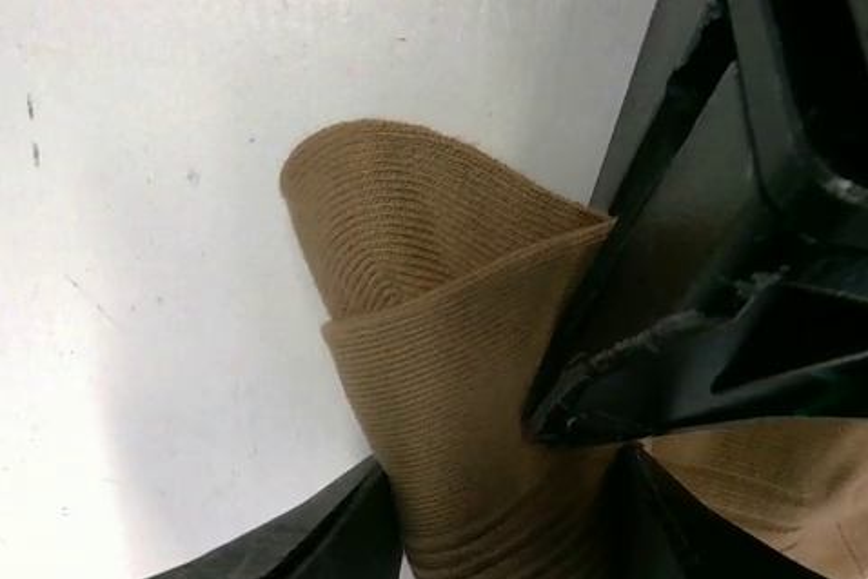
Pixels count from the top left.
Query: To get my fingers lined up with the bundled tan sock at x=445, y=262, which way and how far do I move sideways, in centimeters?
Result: Left 1.0 cm
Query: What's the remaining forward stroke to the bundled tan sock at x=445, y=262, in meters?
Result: Approx. 0.012 m
